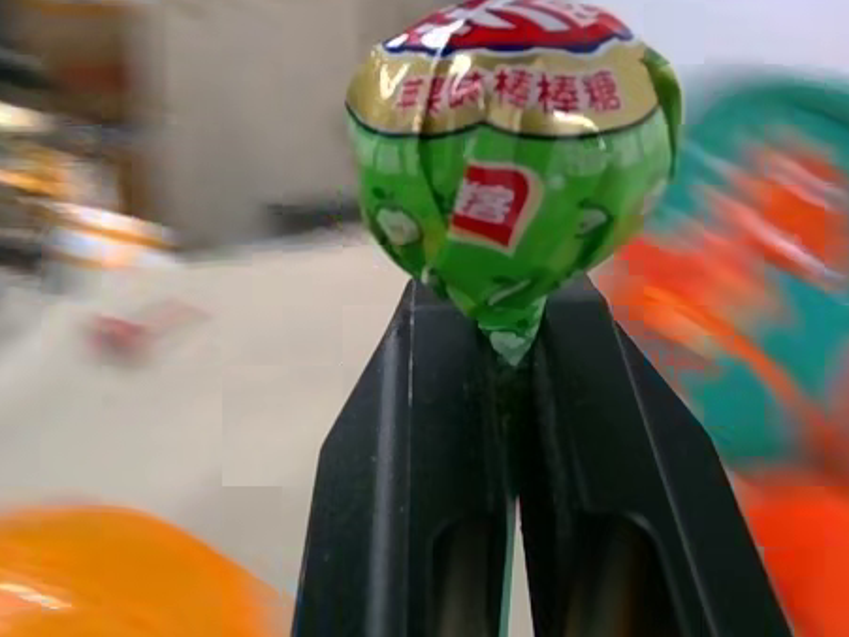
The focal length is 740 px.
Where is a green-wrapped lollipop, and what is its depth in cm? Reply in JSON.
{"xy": [514, 121], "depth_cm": 6.2}
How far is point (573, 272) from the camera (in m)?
0.068
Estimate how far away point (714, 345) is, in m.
0.553
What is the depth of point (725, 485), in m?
0.062
